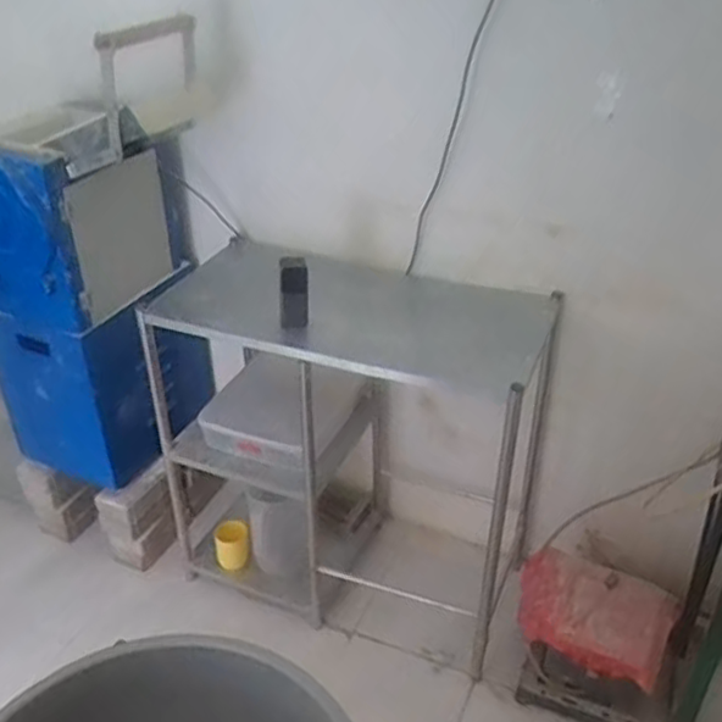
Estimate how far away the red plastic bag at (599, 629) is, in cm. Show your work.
Edge pixels: (520, 585), (667, 643)
True span ≈ 33.1 cm
Span in pixels = sqrt((667 - 520)^2 + (643 - 585)^2) = 158 px
Focal length ≈ 770 px
Depth = focal length * true span / span in pixels = 770 * 33.1 / 158 = 161.3 cm
